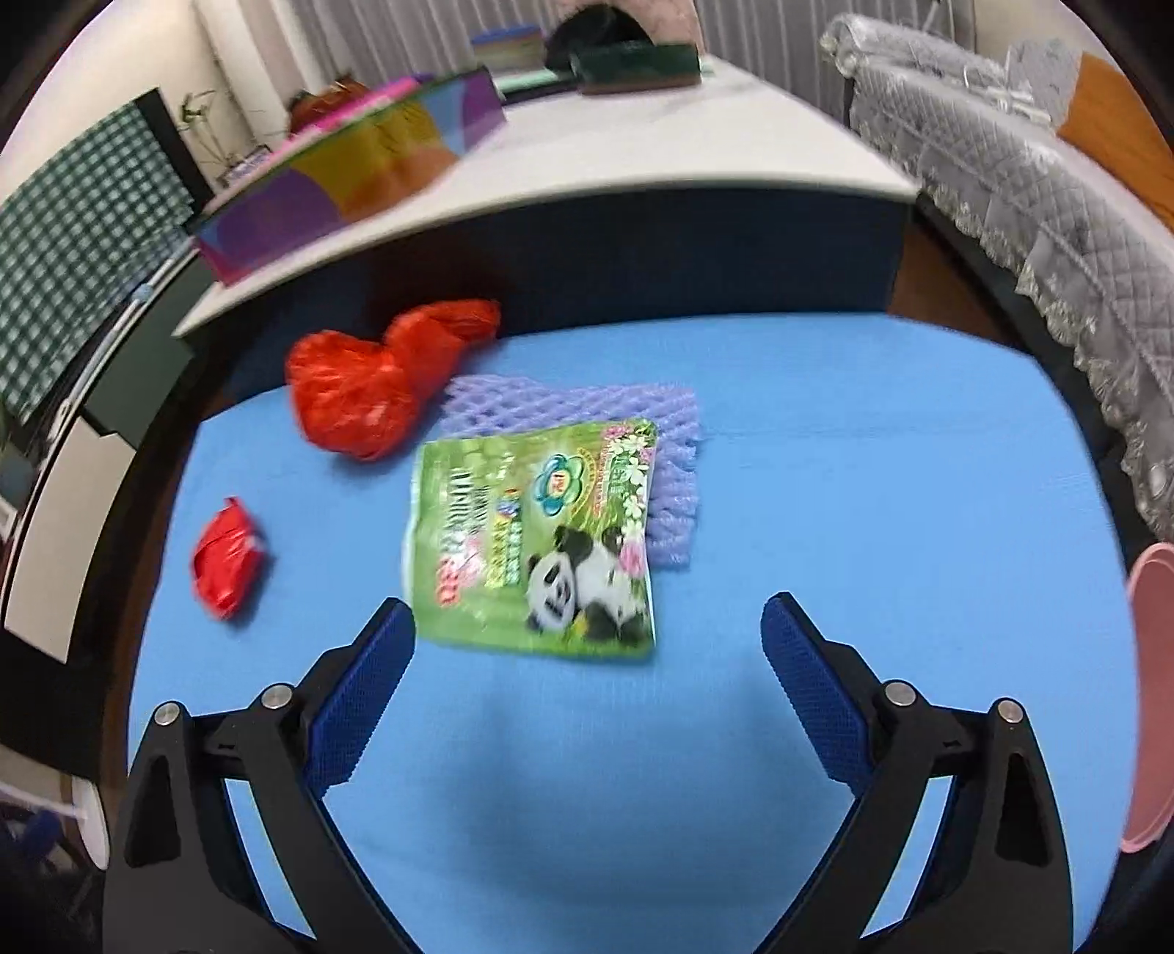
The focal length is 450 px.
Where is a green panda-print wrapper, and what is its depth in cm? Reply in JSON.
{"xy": [536, 551], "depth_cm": 17.9}
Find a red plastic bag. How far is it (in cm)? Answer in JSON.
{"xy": [375, 382], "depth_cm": 22.4}
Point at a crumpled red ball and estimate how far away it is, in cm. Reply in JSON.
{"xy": [228, 558], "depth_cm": 20.6}
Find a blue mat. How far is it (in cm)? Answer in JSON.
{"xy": [844, 456], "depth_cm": 18.7}
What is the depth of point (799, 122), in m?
0.226
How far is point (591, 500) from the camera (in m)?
0.172
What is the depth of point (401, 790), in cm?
15.0
